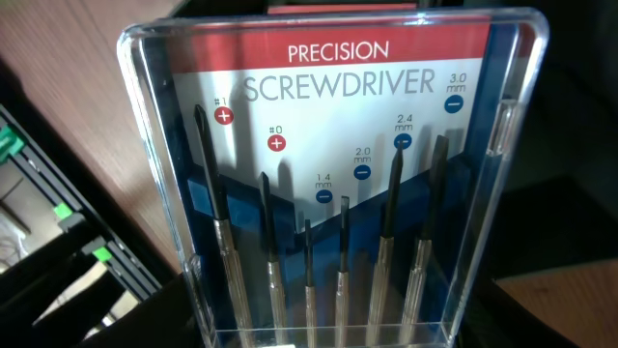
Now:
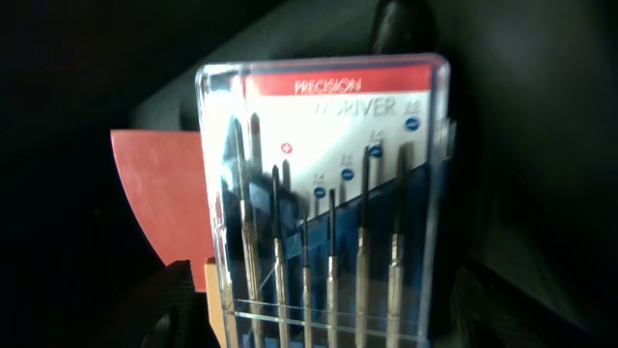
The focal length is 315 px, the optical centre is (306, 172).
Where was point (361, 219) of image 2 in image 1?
moved
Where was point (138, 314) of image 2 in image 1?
on the gripper
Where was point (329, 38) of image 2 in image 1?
out of view
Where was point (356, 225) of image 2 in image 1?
moved
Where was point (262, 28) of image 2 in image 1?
out of view
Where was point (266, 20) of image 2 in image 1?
out of view
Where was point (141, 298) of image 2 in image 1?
on the gripper
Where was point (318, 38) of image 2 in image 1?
out of view
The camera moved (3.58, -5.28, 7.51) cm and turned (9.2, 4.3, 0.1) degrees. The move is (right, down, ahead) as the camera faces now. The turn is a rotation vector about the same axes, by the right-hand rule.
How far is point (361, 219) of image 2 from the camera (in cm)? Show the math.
Same point in image 1: it moved, so can't triangulate
Depth ≈ 8.9 cm
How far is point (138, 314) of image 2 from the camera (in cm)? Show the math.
Same point in image 1: it moves with the camera, so can't triangulate
Depth ≈ 6.5 cm
